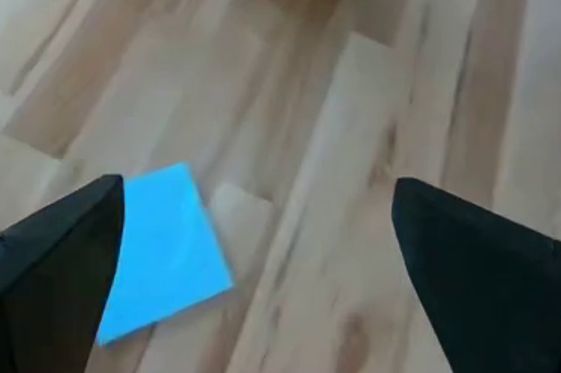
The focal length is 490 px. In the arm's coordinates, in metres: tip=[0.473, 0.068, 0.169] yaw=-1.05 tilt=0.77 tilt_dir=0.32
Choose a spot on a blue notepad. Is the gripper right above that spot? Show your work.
Blue notepad: at (173, 271)
Spot straight below the gripper: (185, 273)
Gap right in the picture ~ -0.007 m
Gap up in the picture ~ 0.000 m
Picture right, in the arm's axes = (cos(yaw), sin(yaw)) = (cos(-1.05), sin(-1.05)) = (0.498, -0.867)
Picture up, in the arm's axes = (-sin(yaw), cos(yaw)) = (0.867, 0.498)
Move = gap right * picture right + gap up * picture up = -0.007 * (0.498, -0.867) + 0.000 * (0.867, 0.498) = (-0.003, 0.006) m
Goal = tip + move = (0.473, 0.068) + (-0.003, 0.006) = (0.470, 0.074) m
Length of the move = sqrt((-0.003)**2 + 0.006**2) = 0.007 m
Lined up (within 0.02 m)? 0.007 < 0.02, so yes
